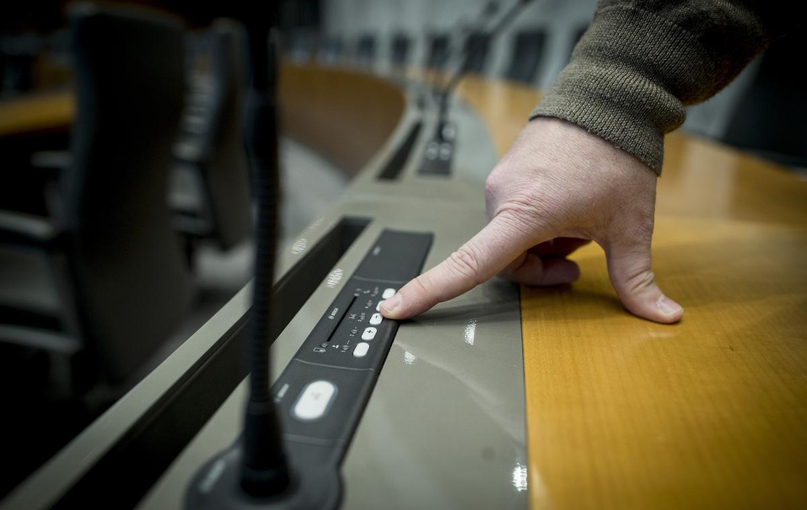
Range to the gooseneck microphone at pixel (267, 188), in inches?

About 12.3 in

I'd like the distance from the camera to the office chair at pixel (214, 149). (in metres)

About 1.661 m

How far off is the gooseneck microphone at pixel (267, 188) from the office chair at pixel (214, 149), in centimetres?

About 143.2 cm

